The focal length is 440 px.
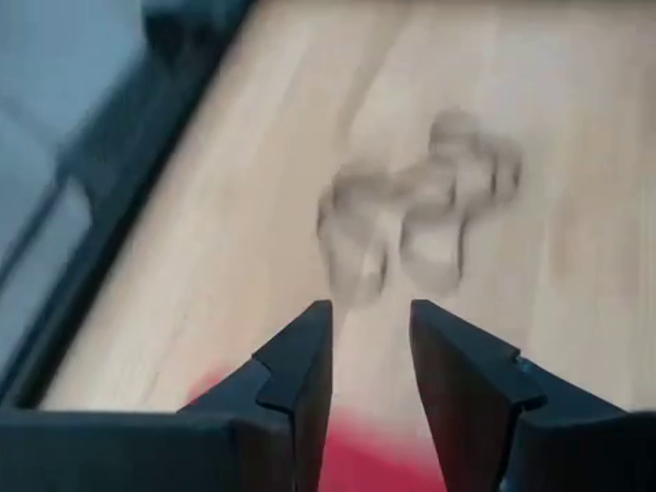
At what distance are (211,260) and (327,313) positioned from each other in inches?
7.76

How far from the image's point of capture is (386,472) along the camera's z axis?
0.671 ft

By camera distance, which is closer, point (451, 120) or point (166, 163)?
point (451, 120)

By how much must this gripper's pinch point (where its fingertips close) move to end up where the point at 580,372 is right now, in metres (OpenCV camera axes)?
(0.108, 0.040, 0.098)

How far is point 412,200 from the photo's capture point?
269 millimetres

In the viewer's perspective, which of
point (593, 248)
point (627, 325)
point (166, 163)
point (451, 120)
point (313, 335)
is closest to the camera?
point (313, 335)

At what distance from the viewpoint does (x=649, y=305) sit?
0.213 meters

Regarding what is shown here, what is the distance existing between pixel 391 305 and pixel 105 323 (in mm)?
176

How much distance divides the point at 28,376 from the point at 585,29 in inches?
16.36

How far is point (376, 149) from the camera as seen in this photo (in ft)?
0.959

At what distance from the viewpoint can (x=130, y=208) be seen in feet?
0.989

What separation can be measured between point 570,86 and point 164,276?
28.7cm

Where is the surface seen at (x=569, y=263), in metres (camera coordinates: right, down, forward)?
(0.128, 0.009, 0.231)

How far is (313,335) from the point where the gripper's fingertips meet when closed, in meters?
0.029

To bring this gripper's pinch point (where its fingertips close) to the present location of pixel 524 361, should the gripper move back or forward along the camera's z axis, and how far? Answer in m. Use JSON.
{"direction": "back", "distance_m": 0.036}

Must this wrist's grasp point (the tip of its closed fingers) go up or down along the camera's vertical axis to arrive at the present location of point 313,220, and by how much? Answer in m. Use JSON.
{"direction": "up", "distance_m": 0.036}

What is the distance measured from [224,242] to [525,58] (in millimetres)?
238

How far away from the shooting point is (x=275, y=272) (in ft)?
0.873

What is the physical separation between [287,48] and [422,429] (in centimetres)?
29.8

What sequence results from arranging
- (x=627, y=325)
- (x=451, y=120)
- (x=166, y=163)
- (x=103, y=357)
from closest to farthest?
(x=627, y=325), (x=103, y=357), (x=451, y=120), (x=166, y=163)

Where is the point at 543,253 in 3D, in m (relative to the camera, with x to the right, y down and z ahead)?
(0.116, 0.004, 0.237)

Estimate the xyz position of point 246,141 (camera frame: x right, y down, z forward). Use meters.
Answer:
(-0.059, -0.075, 0.320)

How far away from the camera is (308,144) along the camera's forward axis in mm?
306

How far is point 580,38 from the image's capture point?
0.978 ft

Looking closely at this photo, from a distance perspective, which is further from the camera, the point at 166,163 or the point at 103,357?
the point at 166,163

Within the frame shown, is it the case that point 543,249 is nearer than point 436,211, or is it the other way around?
point 543,249

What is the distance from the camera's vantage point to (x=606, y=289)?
0.222 meters
